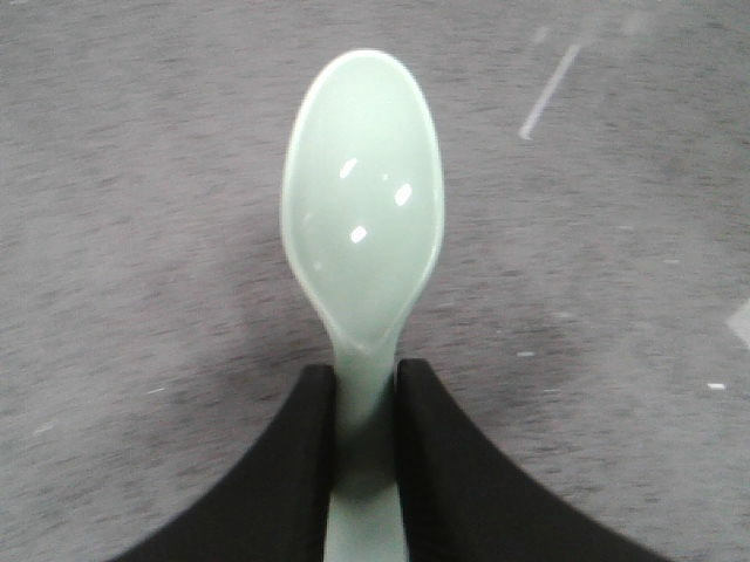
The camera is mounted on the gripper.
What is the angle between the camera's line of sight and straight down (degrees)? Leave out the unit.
22

